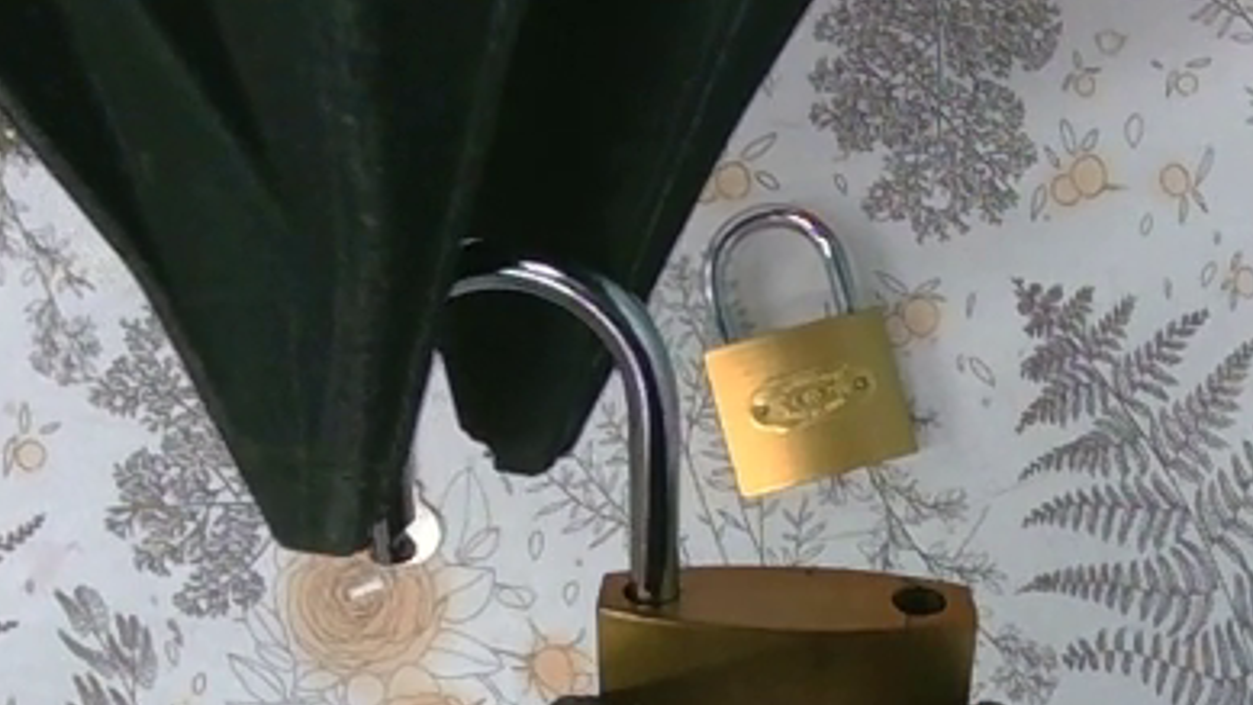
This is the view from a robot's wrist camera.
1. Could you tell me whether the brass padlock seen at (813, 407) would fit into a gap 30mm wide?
no
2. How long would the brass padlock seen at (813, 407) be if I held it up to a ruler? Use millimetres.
Maybe 74mm.
